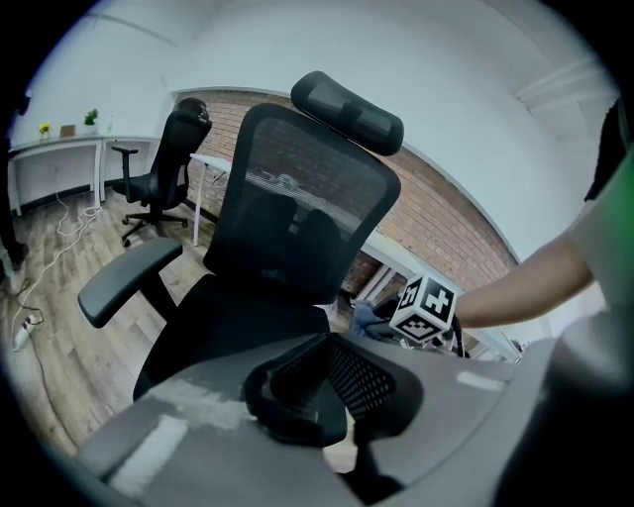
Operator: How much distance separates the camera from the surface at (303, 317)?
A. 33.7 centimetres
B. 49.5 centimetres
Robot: B
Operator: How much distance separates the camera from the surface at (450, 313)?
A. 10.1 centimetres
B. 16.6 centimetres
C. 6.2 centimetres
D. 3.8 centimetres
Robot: B
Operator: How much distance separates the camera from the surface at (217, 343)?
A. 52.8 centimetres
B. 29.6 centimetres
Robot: B
